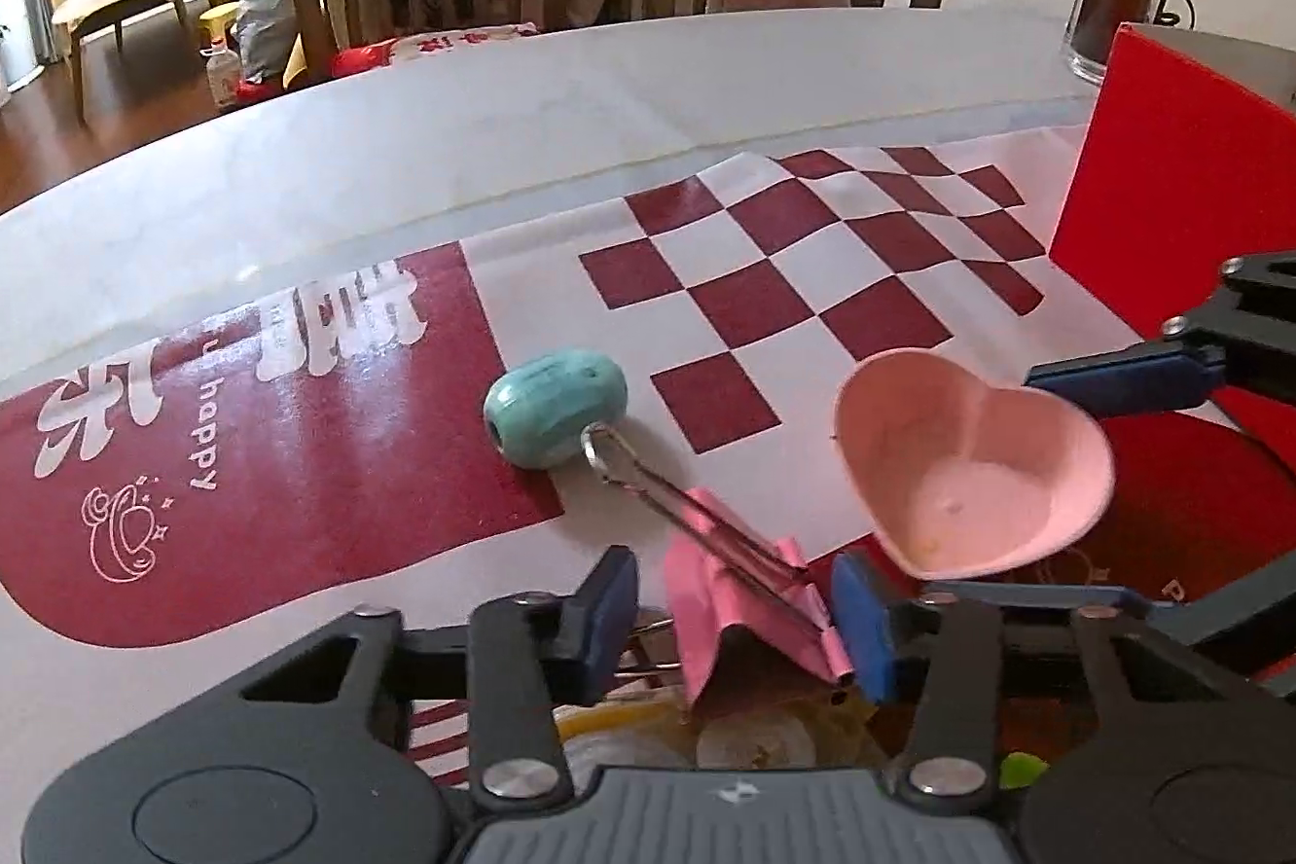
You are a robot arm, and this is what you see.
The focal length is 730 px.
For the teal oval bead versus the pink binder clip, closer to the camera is the pink binder clip.
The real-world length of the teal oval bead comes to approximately 4 centimetres.
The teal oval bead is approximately 3 centimetres in width.
